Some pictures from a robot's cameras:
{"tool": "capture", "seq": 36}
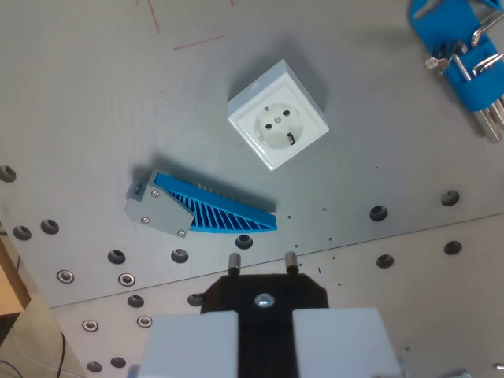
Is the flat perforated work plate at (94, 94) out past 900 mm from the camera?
No.
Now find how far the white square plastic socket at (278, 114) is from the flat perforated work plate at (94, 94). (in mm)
162
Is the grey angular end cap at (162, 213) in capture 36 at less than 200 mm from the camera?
No.
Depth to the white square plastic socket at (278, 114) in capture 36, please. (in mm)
397
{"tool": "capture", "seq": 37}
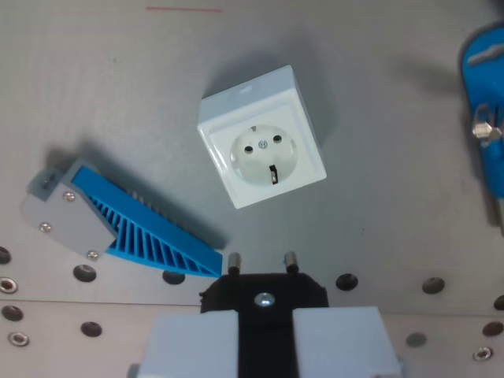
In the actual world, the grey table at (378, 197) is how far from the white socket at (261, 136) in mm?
113
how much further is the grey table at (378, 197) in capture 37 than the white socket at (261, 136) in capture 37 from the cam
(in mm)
62
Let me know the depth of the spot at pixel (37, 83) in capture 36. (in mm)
414
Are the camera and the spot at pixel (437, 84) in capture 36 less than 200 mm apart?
No.
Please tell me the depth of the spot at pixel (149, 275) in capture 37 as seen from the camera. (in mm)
381
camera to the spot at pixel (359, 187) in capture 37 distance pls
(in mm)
346
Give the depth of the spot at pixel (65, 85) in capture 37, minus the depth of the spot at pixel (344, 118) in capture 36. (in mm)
-129
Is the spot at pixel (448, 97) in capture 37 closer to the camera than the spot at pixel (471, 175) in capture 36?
Yes.
